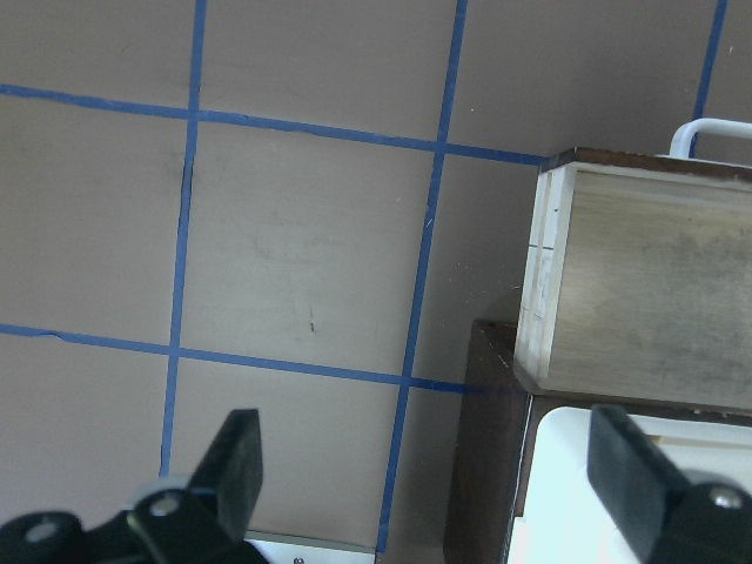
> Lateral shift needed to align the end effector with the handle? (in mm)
right 208mm
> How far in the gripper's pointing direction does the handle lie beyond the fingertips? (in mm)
245mm
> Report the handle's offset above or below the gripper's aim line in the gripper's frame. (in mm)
up 97mm
